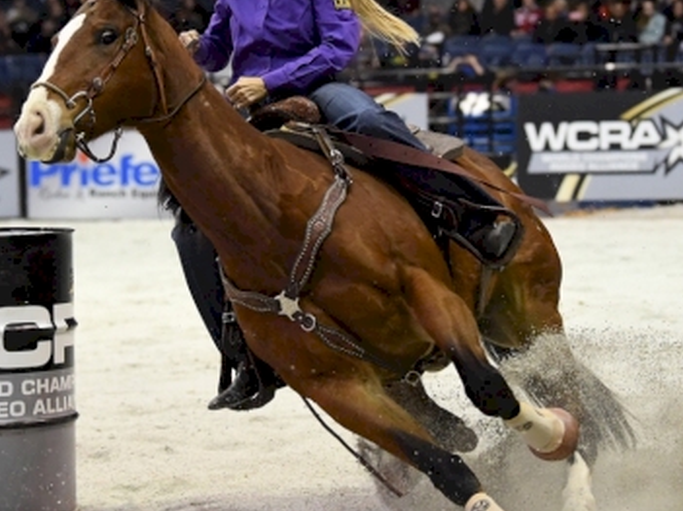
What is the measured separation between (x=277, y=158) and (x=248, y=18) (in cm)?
60

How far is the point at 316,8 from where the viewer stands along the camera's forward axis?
5.54 m

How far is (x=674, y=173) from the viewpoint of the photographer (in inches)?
683

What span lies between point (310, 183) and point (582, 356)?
185 centimetres

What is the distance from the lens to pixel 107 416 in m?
8.08

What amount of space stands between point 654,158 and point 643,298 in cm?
624

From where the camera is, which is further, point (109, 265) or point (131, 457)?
point (109, 265)

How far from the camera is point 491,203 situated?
222 inches

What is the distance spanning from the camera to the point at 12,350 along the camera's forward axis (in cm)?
595

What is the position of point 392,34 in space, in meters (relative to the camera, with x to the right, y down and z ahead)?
(0.17, -0.76, 5.79)

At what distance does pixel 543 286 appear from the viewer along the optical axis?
621 centimetres

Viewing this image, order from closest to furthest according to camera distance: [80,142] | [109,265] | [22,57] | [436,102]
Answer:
1. [80,142]
2. [109,265]
3. [436,102]
4. [22,57]

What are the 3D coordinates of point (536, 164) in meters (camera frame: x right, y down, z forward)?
(2.01, -0.95, 17.44)

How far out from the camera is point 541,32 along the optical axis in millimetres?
21522

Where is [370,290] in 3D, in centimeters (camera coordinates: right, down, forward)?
(9, 11, 515)

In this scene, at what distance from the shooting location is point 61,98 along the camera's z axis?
4658 millimetres

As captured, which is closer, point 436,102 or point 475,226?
point 475,226

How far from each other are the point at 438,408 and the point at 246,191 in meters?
1.12

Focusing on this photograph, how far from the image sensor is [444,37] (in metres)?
21.9

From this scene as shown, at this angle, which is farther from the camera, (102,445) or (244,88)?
(102,445)

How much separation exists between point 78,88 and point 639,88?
1426cm

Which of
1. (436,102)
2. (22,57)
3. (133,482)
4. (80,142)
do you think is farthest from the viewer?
(22,57)

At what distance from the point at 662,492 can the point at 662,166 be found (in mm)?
11755
